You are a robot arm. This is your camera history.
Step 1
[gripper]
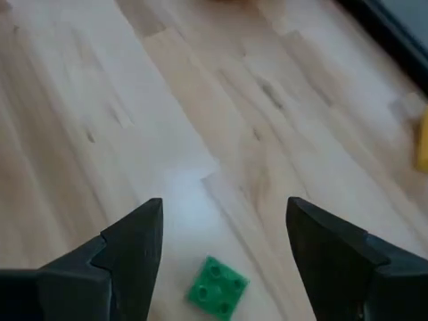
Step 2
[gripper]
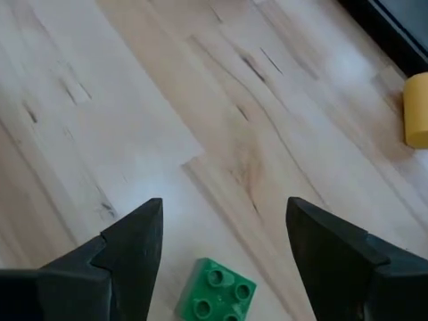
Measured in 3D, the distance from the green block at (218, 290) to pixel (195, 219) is 4.4cm.
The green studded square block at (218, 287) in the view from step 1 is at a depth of 19.2cm.
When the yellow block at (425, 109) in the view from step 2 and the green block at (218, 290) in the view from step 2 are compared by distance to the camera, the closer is the green block.
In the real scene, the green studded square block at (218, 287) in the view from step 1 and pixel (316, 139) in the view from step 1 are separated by 15.5cm, point to point.
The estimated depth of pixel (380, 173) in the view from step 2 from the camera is 23.8cm.
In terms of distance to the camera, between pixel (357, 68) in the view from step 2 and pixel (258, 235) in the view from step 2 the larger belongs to pixel (357, 68) in the view from step 2.
